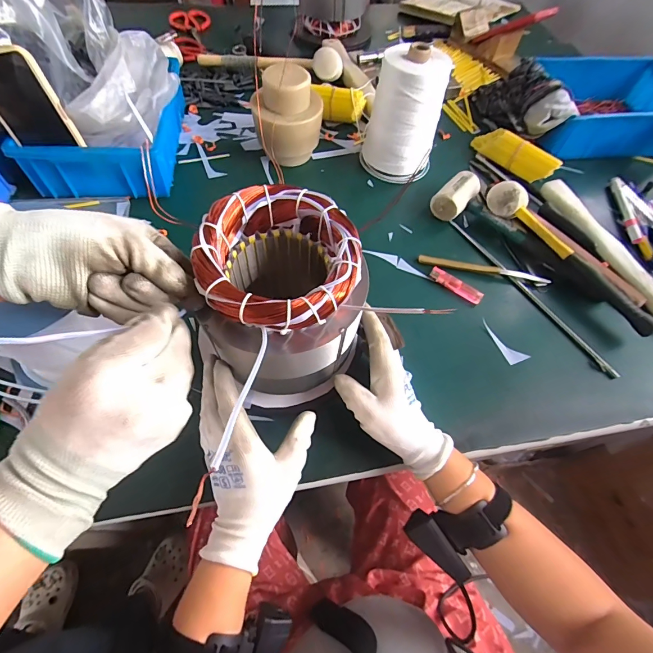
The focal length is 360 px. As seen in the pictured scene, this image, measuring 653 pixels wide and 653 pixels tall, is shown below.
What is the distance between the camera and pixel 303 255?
0.412 meters

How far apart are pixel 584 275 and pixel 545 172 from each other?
218 millimetres

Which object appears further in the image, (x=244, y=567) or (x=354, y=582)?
(x=354, y=582)

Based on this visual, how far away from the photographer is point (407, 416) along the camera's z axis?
0.348 m

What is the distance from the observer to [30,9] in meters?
0.414

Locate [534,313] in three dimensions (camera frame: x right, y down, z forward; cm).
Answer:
(29.4, -1.8, 50.7)

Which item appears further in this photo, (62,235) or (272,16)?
(272,16)

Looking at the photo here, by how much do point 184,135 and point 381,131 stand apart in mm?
357

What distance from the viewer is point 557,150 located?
66.6cm

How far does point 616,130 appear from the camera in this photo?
64.6cm

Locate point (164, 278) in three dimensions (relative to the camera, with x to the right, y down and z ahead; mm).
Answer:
(-121, -36, 268)

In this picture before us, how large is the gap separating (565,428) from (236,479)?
38.6 cm

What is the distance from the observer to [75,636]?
515mm

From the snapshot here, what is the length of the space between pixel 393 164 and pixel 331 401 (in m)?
0.418

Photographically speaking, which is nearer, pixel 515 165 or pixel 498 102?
pixel 515 165

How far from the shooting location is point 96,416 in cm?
19.4

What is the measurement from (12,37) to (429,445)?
672 millimetres

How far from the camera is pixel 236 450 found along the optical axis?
312 mm

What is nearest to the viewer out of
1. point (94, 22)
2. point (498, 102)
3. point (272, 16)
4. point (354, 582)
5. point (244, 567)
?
point (244, 567)

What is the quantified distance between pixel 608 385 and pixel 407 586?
37.9cm

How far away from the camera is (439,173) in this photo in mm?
644

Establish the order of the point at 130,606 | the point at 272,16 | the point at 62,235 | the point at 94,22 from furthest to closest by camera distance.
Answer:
the point at 272,16 → the point at 130,606 → the point at 94,22 → the point at 62,235

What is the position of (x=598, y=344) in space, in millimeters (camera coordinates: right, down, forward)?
(374, 24, 492)
